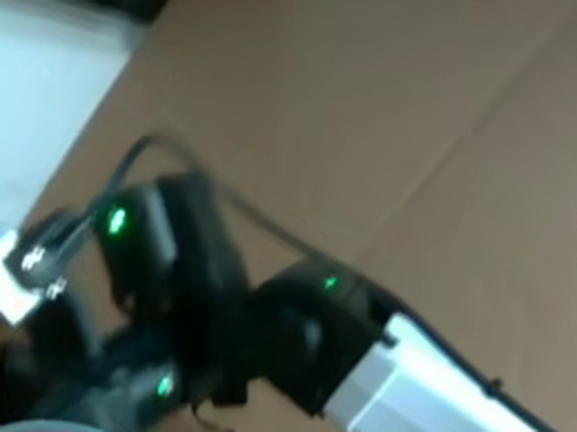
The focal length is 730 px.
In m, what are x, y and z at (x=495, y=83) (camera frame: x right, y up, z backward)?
(0.236, 0.153, -0.887)

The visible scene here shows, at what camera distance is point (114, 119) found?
1.016 metres

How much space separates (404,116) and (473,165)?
10.1cm

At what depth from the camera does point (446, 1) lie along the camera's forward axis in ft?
2.922

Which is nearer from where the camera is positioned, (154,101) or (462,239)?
(462,239)

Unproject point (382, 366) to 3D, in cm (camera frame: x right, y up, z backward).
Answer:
(4.4, -7.3, -35.7)

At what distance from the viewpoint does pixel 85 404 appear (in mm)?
299

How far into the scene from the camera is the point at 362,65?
92.1cm

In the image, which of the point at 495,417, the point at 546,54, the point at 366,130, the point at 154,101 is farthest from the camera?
the point at 154,101

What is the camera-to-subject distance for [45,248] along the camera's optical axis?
12.82 inches

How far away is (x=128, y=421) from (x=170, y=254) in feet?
0.317

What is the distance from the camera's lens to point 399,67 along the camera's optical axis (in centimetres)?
91.0

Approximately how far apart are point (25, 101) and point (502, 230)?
0.591 m

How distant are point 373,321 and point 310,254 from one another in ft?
1.906

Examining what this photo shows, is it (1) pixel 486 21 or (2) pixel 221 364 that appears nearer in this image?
(2) pixel 221 364

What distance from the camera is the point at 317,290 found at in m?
0.368

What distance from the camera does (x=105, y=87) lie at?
100.5 centimetres

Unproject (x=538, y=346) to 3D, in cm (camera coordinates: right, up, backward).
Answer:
(29.4, -15.7, -90.3)

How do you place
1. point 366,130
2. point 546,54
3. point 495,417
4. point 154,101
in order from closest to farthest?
point 495,417, point 546,54, point 366,130, point 154,101

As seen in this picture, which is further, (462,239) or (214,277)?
(462,239)

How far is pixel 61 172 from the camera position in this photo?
1.043 metres

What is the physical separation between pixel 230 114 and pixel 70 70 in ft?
0.709

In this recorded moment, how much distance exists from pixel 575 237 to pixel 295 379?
61.6cm
